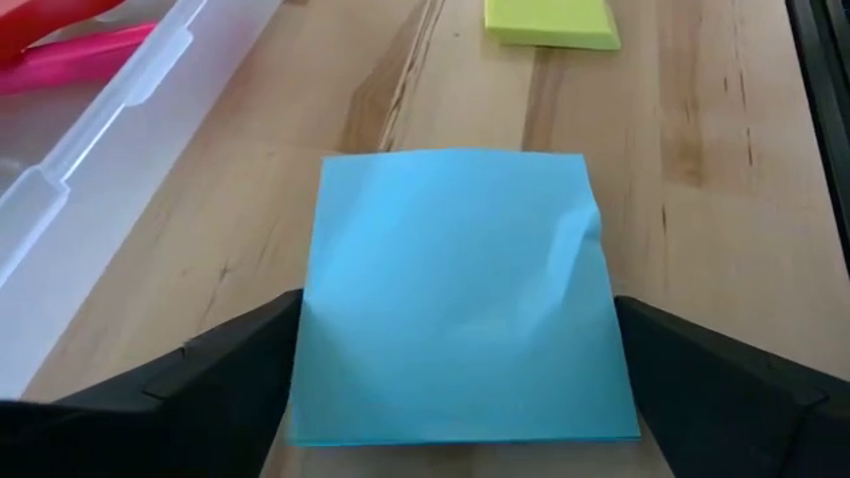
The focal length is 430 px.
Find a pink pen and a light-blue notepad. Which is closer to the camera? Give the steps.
Pink pen: pixel (67, 60), depth ~ 12.0 cm
Light-blue notepad: pixel (452, 266), depth ~ 9.7 cm
Depths: 9.7 < 12.0
Closer: light-blue notepad
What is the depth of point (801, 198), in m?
0.113
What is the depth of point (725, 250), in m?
0.107
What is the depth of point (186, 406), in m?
0.062
